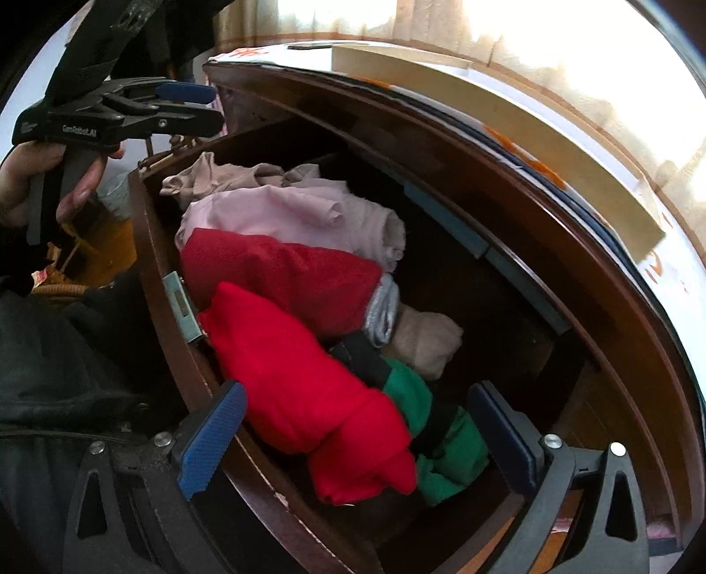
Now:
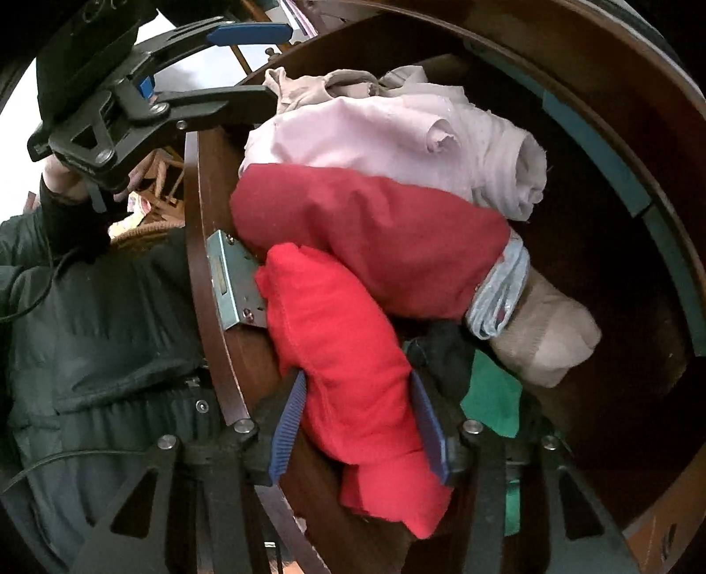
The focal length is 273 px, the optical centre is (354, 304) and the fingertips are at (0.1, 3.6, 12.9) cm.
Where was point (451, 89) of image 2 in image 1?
[337, 183]
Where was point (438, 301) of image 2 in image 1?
[341, 321]
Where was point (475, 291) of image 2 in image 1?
[365, 312]
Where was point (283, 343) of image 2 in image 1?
[232, 356]
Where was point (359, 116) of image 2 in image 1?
[280, 199]
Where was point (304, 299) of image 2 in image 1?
[247, 321]
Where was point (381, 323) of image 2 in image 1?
[306, 336]
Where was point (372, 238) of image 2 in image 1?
[293, 281]
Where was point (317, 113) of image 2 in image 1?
[250, 194]
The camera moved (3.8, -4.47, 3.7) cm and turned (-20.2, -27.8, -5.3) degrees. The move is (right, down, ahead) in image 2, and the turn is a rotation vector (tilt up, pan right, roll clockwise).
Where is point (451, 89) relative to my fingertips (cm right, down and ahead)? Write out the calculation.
Same point in image 1: (337, 183)
Lens distortion: too large to triangulate
Depth by eye ≈ 13.7 cm
Right of the camera ≈ 6.7 cm
Down from the camera ≈ -15.0 cm
From the fingertips = (right, down, depth) − fingertips = (6.7, -15.0, 13.7) − (0.1, 3.6, 12.9) = (6.6, -18.6, 0.8) cm
Between the fingers? no
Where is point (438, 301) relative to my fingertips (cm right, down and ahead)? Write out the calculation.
Same point in image 1: (341, 321)
Lens distortion: small
Without the rotation = (341, 321) rotated by (20.2, 27.8, 5.3) degrees = (489, 222)
Shift in y = 222 − 301 = -79 px
Pixels from centre = 222 − 304 = -82 px
Depth = (focal length × move down − pixels from centre × move ahead) ÷ shift = (273 × (-4.47) − (-82) × 3.7) ÷ (-79) = (-1220.31 − (-303.4)) ÷ (-79) = -916.91 ÷ (-79) = 11.6 cm
Right of the camera = (x − centre x) × depth ÷ focal length = (438 − 354) × 11.6 ÷ 273 = 3.6 cm
Down from the camera = (y − centre y) × depth ÷ focal length = (301 − 304) × 11.6 ÷ 273 = -0.1 cm
From the fingertips = (right, down, depth) − fingertips = (3.6, -0.1, 11.6) − (0.1, 3.6, 12.9) = (3.5, -3.7, -1.3) cm
Between the fingers? no
